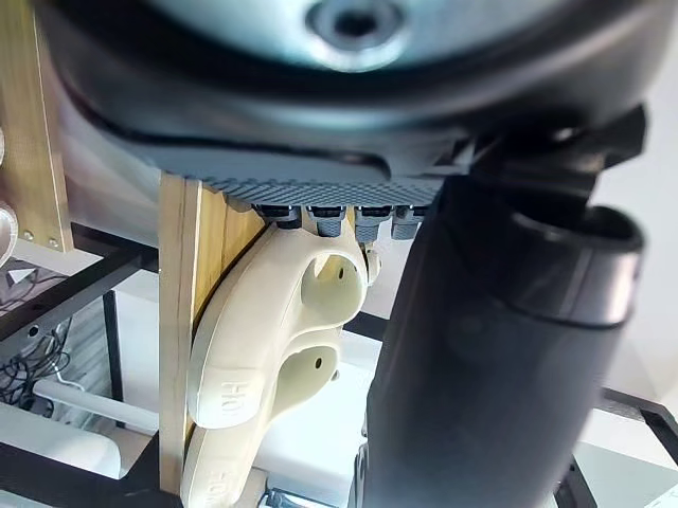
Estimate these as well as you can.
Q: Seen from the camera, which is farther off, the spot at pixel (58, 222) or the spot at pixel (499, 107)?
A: Looks like the spot at pixel (58, 222).
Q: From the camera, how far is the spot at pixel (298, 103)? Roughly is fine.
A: Roughly 4 cm from the viewpoint.
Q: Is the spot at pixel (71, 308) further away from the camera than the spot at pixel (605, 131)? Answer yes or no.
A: yes
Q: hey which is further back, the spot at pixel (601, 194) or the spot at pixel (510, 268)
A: It's the spot at pixel (601, 194).
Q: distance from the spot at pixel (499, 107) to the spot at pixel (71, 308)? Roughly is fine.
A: The distance is about 43 cm.
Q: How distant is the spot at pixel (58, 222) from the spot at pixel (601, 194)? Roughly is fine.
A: 59 cm or so.
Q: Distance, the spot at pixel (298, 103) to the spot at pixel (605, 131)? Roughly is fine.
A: Around 4 cm, point to point.
